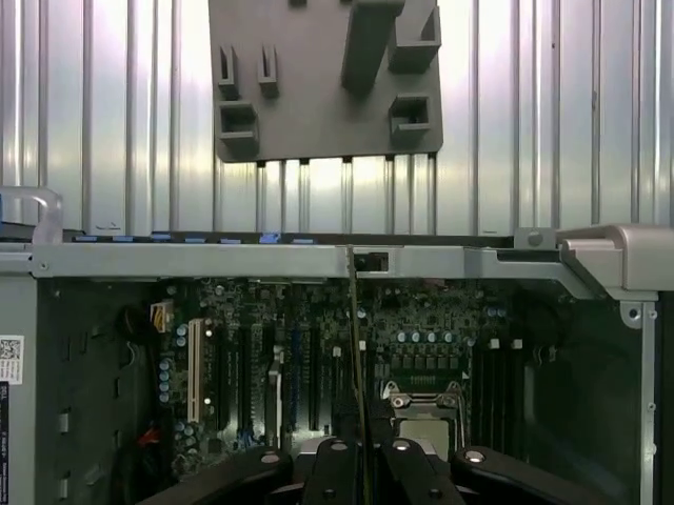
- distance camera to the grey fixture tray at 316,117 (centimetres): 37.8
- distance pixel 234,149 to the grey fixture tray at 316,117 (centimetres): 8.0
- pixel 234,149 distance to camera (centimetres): 37.3
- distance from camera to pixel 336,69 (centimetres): 37.8
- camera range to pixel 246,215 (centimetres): 38.2
